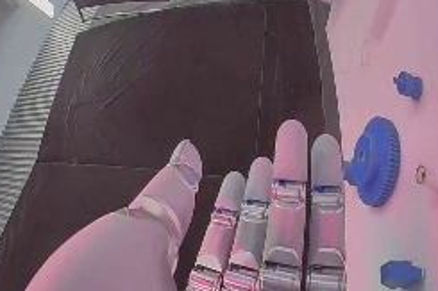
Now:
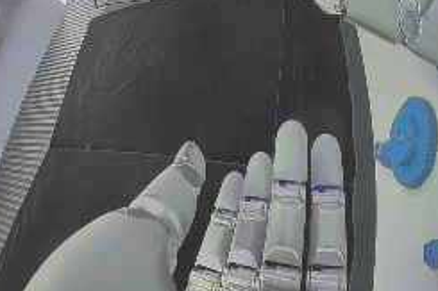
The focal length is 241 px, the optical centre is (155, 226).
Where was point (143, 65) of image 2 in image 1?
[128, 80]
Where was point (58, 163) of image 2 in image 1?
[44, 178]
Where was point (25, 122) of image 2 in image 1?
[12, 136]
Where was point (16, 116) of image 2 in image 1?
[3, 130]
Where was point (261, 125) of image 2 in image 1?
[245, 138]
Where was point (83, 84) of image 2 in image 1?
[69, 99]
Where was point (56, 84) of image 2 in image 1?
[42, 98]
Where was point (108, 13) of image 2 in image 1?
[94, 27]
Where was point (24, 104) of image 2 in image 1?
[10, 118]
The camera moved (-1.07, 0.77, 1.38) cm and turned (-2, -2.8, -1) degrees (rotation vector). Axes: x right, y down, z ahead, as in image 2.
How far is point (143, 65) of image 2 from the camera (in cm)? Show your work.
Match in image 1: (128, 80)
Lens distortion: too large to triangulate
Estimated depth ~ 96.7 cm
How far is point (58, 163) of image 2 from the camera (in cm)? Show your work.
Match in image 1: (44, 178)
Lens distortion: too large to triangulate
Estimated depth ~ 107.3 cm
